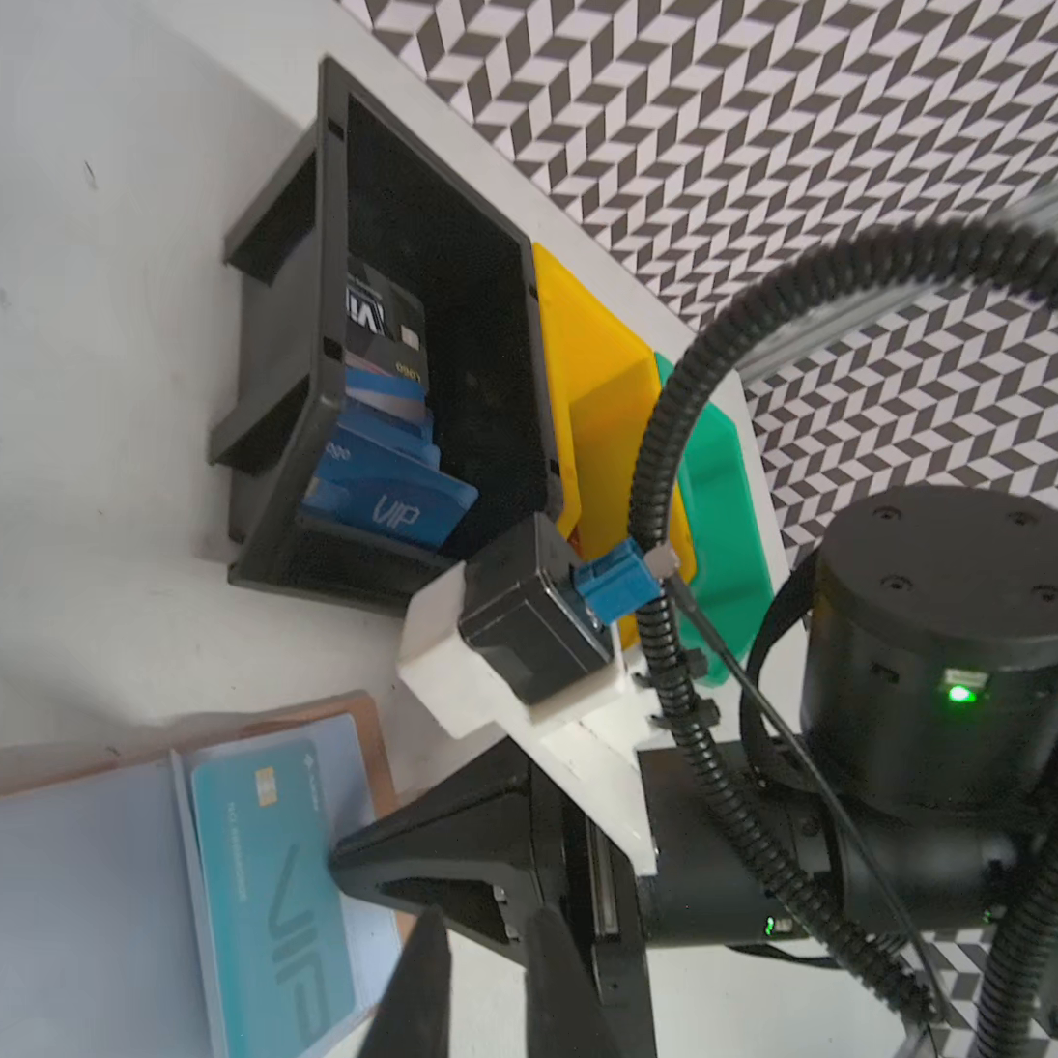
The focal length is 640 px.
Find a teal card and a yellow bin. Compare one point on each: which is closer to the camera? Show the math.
Teal card: at (279, 932), depth ≈ 21.4 cm
Yellow bin: at (601, 364), depth ≈ 40.3 cm
Comparison: 21.4 < 40.3
Answer: teal card
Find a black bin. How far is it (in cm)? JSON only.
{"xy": [362, 195], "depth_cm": 28.9}
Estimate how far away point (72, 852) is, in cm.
18.3
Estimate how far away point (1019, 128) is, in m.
0.611
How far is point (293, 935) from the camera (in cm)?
21.8
